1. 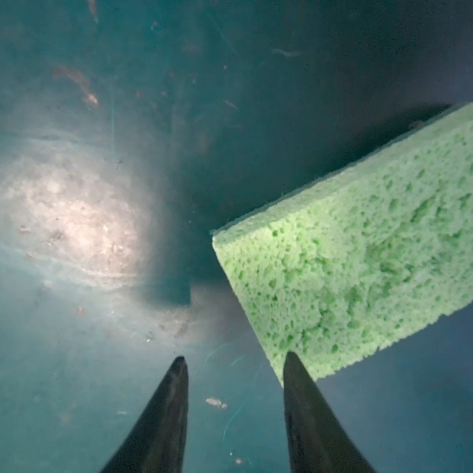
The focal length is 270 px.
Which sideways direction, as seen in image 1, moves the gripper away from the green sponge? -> left
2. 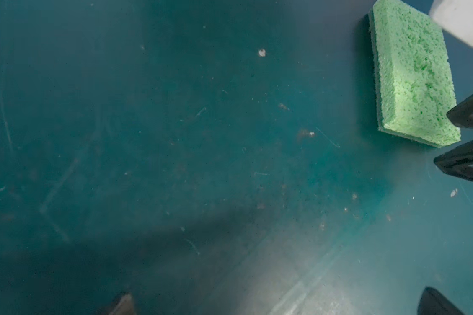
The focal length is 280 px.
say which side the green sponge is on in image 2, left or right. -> right
